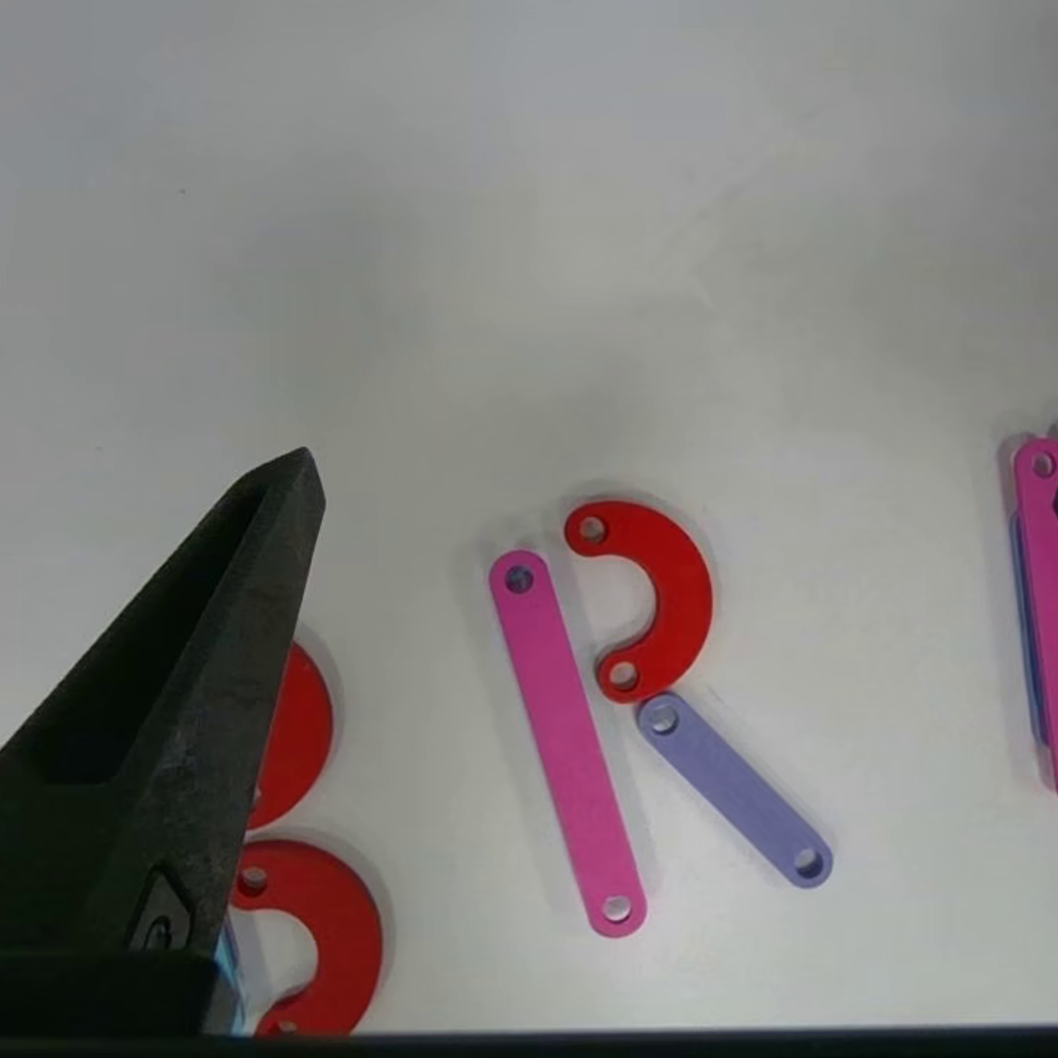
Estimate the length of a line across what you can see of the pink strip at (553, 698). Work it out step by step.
Actual size ≈ 13.2 cm
Edge pixels: (510, 552), (624, 935)
Size in pixels = √((624 - 510)² + (935 - 552)²) = 400 px
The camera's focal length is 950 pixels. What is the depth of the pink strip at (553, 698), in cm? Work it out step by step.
Depth = focal length × actual size / size in pixels = 950 × 13.2 / 400 = 31.4 cm
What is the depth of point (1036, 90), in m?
0.352
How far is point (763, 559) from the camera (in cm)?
33.3
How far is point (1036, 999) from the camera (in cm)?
33.6
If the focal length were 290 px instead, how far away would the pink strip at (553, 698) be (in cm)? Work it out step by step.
Depth = focal length × actual size / size in pixels = 290 × 13.2 / 400 = 9.6 cm
